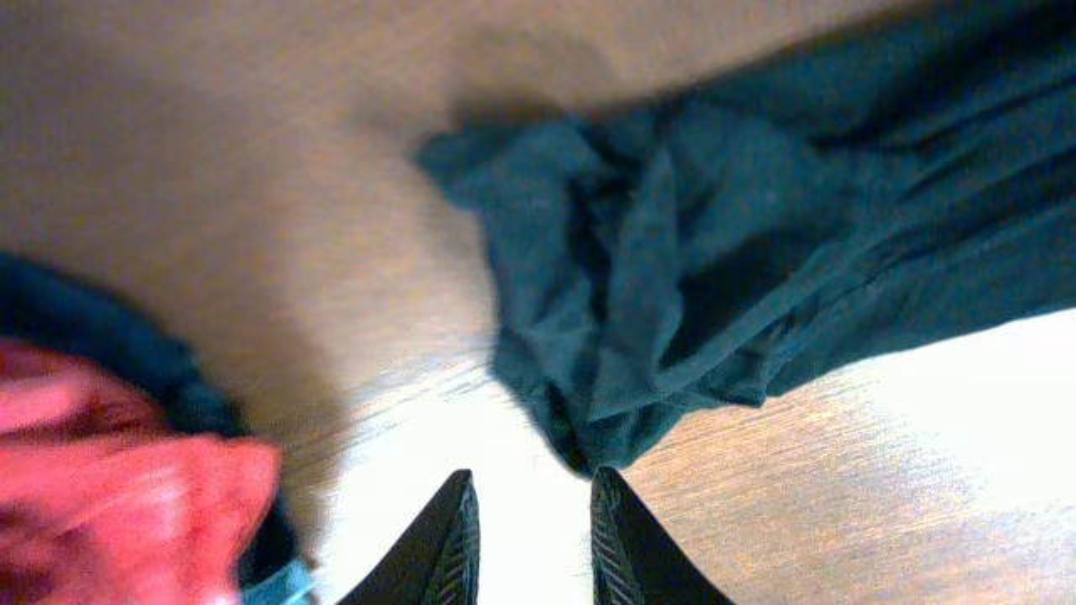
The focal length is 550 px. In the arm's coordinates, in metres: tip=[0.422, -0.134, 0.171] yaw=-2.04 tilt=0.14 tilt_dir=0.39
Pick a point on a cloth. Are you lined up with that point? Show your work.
Cloth: pixel (137, 501)
Going straight down, the gripper lands at: (576, 262)
Error right in the picture ≈ -0.184 m
Error up in the picture ≈ -0.101 m
Picture right, in the arm's axes = (cos(yaw), sin(yaw)) = (cos(-2.04), sin(-2.04)) = (-0.452, -0.892)
Picture up, in the arm's axes = (-sin(yaw), cos(yaw)) = (0.892, -0.452)
Move = error right × picture right + error up × picture up = -0.184 × (-0.452, -0.892) + (-0.101) × (0.892, -0.452) = (-0.007, 0.210) m
Target = tip + move = (0.422, -0.134) + (-0.007, 0.210) = (0.415, 0.076) m
Distance to move = √((-0.007)² + 0.210²) = 0.210 m
Lined up (within 0.02 m)? 0.210 ≥ 0.02, so no
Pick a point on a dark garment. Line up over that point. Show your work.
Dark garment: pixel (757, 234)
Going straight down, the gripper lands at: (576, 262)
Error right in the picture ≈ 0.076 m
Error up in the picture ≈ 0.012 m
Picture right, in the arm's axes = (cos(yaw), sin(yaw)) = (cos(-2.04), sin(-2.04)) = (-0.452, -0.892)
Picture up, in the arm's axes = (-sin(yaw), cos(yaw)) = (0.892, -0.452)
Move = error right × picture right + error up × picture up = 0.076 × (-0.452, -0.892) + 0.012 × (0.892, -0.452) = (-0.024, -0.073) m
Target = tip + move = (0.422, -0.134) + (-0.024, -0.073) = (0.398, -0.207) m
Distance to move = √((-0.024)² + (-0.073)²) = 0.077 m
Lined up before the move (within 0.02 m)? 0.077 ≥ 0.02, so no
